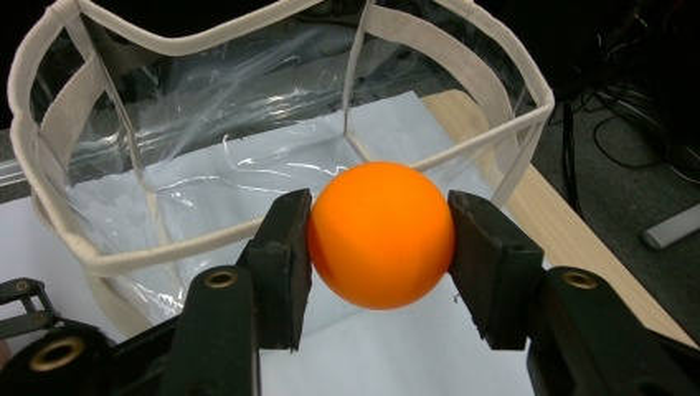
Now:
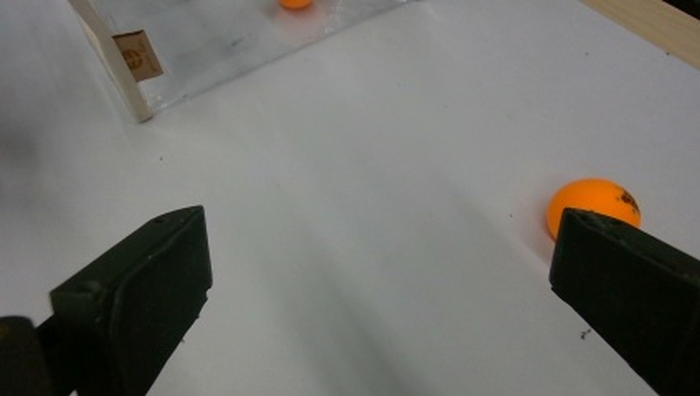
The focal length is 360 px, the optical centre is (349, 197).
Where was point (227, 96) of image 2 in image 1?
[275, 367]
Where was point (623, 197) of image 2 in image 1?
out of view
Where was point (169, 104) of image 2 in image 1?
hidden
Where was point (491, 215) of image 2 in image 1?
out of view
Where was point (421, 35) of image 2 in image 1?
[443, 318]
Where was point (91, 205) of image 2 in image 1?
out of view
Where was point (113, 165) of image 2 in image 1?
out of view
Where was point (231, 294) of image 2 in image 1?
out of view
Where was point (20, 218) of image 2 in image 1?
out of view
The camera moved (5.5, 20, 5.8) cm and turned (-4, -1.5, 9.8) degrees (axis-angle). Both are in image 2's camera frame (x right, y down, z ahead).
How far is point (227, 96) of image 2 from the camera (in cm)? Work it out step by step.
Match in image 1: (275, 367)
Lens distortion: small
Corrected for the turn = (275, 367) rotated by (4, 1.5, -9.8) degrees = (314, 346)
Disparity in y = 346 - 96 = 250 px
Pixels from centre = 346 - 197 = 149 px
Depth = (focal length * move down - pixels from centre * move ahead) / disparity = (360 * 20 - 149 * 5.8) / 250 = (7200 - 864.2) / 250 = 6335.8 / 250 = 25.3 cm
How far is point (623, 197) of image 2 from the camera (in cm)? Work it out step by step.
Match in image 1: out of view, so can't triangulate
Depth by eye ≈ 16.8 cm
